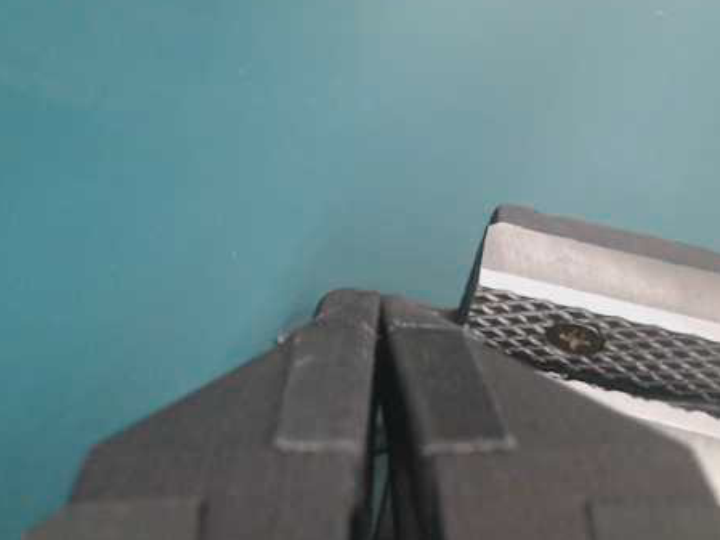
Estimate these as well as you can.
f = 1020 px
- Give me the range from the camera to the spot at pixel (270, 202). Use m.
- Somewhere near 0.244 m.
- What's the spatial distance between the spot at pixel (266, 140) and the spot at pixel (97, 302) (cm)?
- Looks like 6.2 cm.
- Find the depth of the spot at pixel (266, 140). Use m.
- It's roughly 0.256 m from the lens.
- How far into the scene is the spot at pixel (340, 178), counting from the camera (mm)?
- Approximately 252 mm.
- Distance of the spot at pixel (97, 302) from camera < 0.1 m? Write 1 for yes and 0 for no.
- 0
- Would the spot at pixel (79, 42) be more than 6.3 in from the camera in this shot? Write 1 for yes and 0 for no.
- 1
